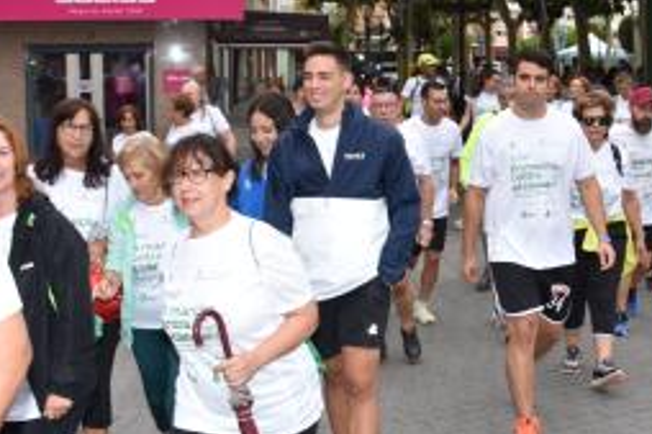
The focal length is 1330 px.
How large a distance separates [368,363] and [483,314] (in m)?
5.26

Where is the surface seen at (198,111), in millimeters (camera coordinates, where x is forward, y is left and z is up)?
(11110, 1035, 861)

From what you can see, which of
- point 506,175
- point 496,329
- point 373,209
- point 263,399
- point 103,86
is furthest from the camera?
point 103,86

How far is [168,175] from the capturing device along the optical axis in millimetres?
4542

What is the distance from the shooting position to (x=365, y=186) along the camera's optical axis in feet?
19.2

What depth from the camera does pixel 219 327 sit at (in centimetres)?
426

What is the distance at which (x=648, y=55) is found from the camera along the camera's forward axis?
808 inches

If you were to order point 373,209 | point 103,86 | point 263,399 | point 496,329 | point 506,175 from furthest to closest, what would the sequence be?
point 103,86 → point 496,329 → point 506,175 → point 373,209 → point 263,399

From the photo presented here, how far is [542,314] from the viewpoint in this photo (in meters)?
7.26

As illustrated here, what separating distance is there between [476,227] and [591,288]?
149 cm

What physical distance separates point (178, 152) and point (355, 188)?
157 cm

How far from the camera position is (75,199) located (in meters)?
6.39

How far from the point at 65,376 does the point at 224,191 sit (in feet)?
3.33

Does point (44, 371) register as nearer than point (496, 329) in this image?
Yes

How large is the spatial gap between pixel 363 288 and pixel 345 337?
0.73 ft

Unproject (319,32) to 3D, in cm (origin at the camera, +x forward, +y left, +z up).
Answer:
(2819, 12, 387)

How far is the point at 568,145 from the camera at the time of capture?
23.0ft

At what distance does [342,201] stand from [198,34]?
18.0 metres

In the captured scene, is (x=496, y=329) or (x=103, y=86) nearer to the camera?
(x=496, y=329)

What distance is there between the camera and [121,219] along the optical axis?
238 inches

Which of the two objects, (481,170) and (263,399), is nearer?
(263,399)

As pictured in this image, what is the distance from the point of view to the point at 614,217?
8854 mm

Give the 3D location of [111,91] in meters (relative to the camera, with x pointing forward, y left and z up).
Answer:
(23.38, 3.66, 2.15)
